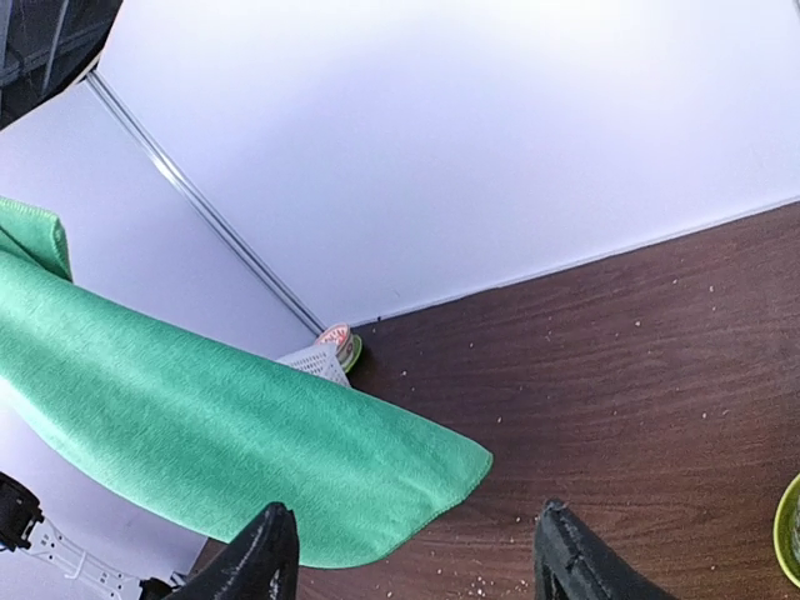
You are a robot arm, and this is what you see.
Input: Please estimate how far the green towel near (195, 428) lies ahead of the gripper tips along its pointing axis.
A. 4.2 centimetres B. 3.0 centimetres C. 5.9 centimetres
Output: A
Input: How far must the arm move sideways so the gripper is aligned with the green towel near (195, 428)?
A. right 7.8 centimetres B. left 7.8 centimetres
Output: B
